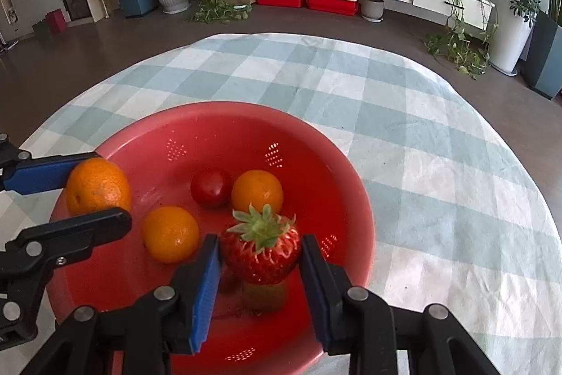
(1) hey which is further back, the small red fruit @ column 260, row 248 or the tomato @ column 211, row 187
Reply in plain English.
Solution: The more distant is the tomato.
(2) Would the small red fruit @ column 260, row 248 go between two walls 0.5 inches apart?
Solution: No
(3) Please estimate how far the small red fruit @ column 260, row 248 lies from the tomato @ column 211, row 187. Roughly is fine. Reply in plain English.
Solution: Roughly 4 inches in a straight line.
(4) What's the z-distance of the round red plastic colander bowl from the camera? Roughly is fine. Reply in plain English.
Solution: Roughly 4 inches from the viewpoint.
